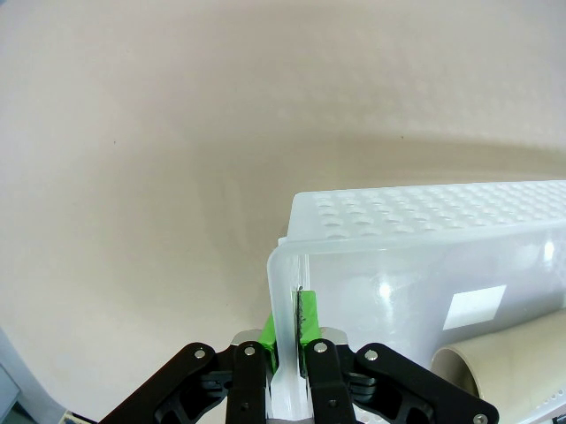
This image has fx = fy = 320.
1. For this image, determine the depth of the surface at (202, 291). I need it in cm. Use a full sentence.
The surface at (202, 291) appears at a camera distance of 23.6 cm.
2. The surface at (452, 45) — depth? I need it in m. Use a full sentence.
Relative to the camera, the surface at (452, 45) sits at a depth of 0.148 m.
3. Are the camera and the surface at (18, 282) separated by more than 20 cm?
yes
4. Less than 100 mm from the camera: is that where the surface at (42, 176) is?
no
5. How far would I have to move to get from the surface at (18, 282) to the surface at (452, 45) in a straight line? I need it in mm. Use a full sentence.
The actual distance between the surface at (18, 282) and the surface at (452, 45) is close to 451 mm.
